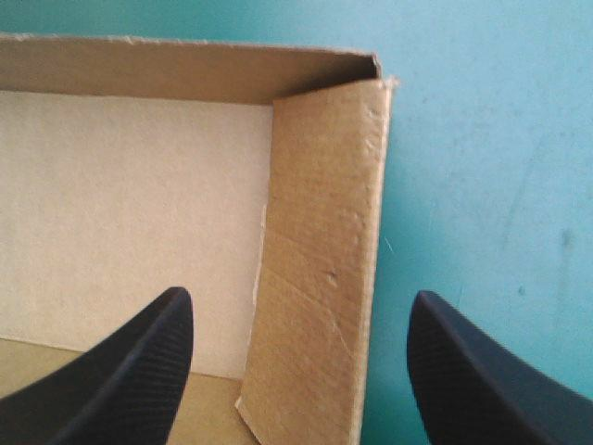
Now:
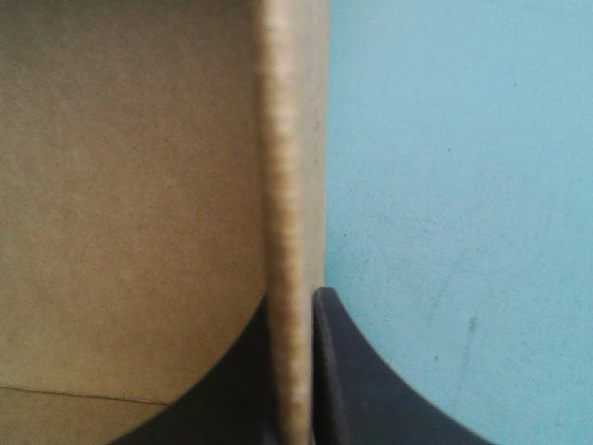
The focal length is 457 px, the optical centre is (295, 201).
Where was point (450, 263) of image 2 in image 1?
[524, 162]
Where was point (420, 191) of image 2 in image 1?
[464, 67]
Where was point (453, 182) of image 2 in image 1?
[512, 40]
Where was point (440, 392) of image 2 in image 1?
[531, 331]
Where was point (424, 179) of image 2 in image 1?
[468, 47]
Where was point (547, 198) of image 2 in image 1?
out of view
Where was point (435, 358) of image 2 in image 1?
[519, 290]
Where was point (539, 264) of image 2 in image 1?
out of view
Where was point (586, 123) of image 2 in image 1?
out of view
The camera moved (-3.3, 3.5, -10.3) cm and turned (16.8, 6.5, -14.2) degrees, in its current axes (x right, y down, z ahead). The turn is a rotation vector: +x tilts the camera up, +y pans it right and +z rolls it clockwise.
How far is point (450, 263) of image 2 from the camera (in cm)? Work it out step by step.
Same point in image 1: (524, 162)
Lens distortion: small
Corrected for the turn = (524, 162) rotated by (-16.8, -6.5, 14.2) degrees = (455, 346)
Parallax in y = 346 - 263 = 83 px
Pixels from centre = 346 - 201 = 145 px
Depth = (focal length × move down - pixels from centre × move ahead) / parallax = (457 × 3.5 - 145 × (-10.3)) / 83 = (1599.5 - (-1493.5)) / 83 = 3093 / 83 = 37.3 cm
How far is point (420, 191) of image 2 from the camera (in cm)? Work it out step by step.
Same point in image 1: (464, 67)
Lens distortion: small
Corrected for the turn = (464, 67) rotated by (-16.8, -6.5, 14.2) degrees = (413, 242)
Parallax in y = 242 - 191 = 51 px
Pixels from centre = 242 - 201 = 41 px
Depth = (focal length × move down - pixels from centre × move ahead) / parallax = (457 × 3.5 - 41 × (-10.3)) / 51 = (1599.5 - (-422.3)) / 51 = 2021.8 / 51 = 39.6 cm
